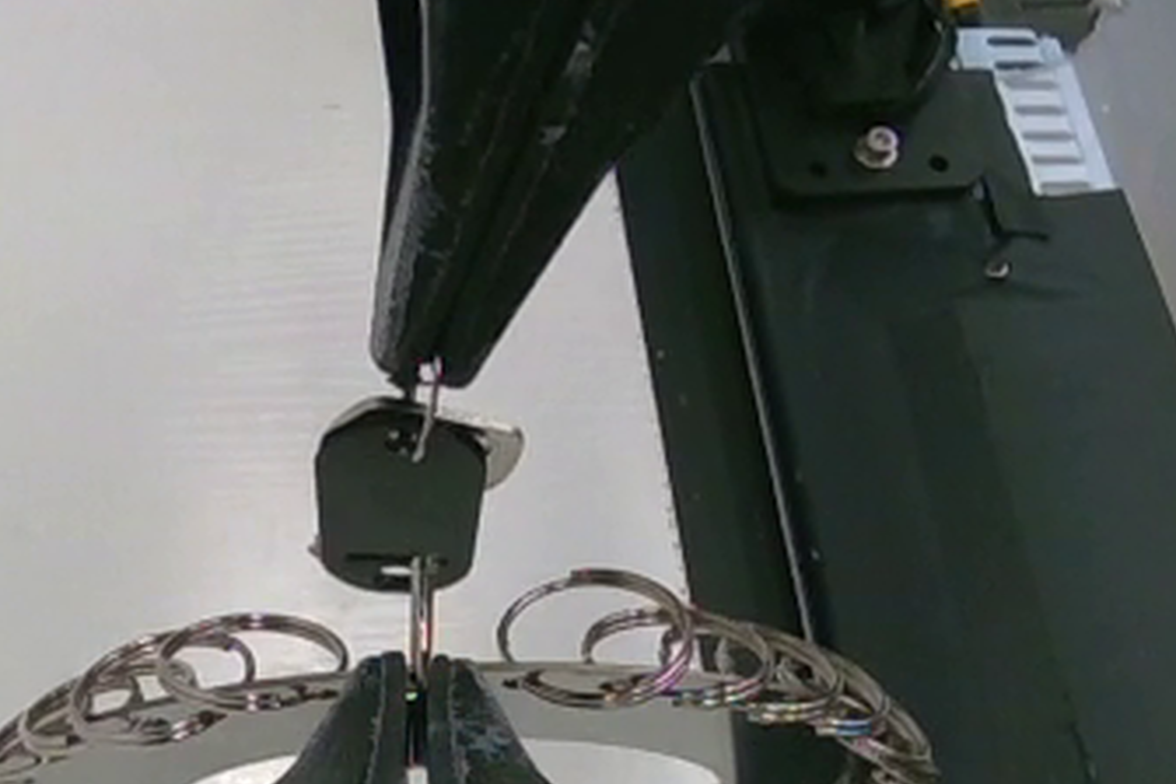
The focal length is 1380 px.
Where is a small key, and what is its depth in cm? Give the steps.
Location: (404, 474)
Edge pixels: (378, 589), (431, 411)
Size in pixels = √((431 - 378)² + (589 - 411)²) = 186 px
True size ≈ 2.3 cm
Distance = focal length × true size / size in pixels = 1380 × 2.3 / 186 = 17.1 cm
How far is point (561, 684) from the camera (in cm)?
16.7
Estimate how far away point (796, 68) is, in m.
0.453
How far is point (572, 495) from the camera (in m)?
0.398
